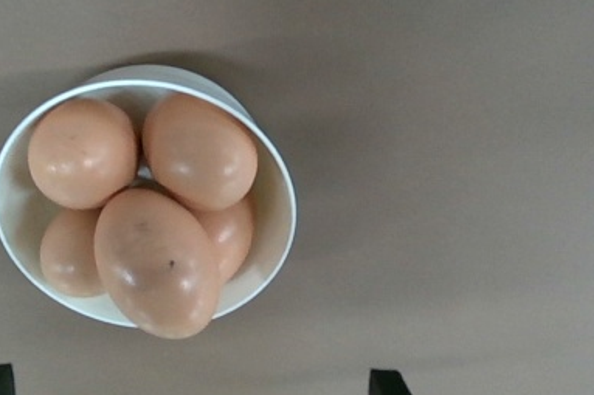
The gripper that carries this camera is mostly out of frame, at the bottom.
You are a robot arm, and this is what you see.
Q: How far off is the bowl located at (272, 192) from the fingertips in each gripper direction?
1) 2.6 centimeters left, then 3.8 centimeters up, then 8.7 centimeters forward
2) 2.6 centimeters right, then 3.8 centimeters up, then 8.7 centimeters forward
3) 2.6 centimeters right, then 3.8 centimeters down, then 8.7 centimeters forward
4) 2.6 centimeters left, then 3.8 centimeters down, then 8.7 centimeters forward
A: 2
Q: What's the remaining forward stroke to the topmost egg located at (199, 152)?
1) 2.9 centimeters
2) 1.3 centimeters
3) 6.1 centimeters
4) 13.0 centimeters
A: 3
Q: In the wrist camera's image, what's the vertical gap between the topmost egg located at (199, 152) and the gripper's pointing direction?
1) 5.7 centimeters down
2) 5.7 centimeters up
A: 2
